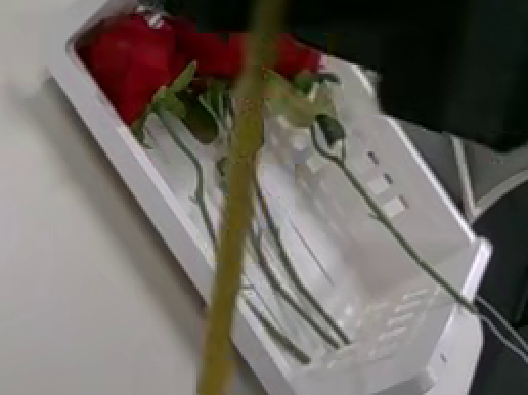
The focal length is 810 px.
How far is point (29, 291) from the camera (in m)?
0.504
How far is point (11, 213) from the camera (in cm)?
52.6
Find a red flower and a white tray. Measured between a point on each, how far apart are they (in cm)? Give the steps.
Red flower: pixel (132, 62), depth ~ 58.2 cm
White tray: pixel (400, 334), depth ~ 63.3 cm
Difference across the image ~ 29.6 cm
Depth difference = 63.3 - 58.2 = 5.1 cm
Total distance = sqrt(difference across the image**2 + depth difference**2) = sqrt(29.6**2 + 5.1**2) = 30.0 cm
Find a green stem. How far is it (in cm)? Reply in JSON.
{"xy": [377, 211], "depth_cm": 75.7}
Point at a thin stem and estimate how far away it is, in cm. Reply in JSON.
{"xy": [281, 248], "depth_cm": 69.5}
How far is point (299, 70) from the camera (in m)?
0.710
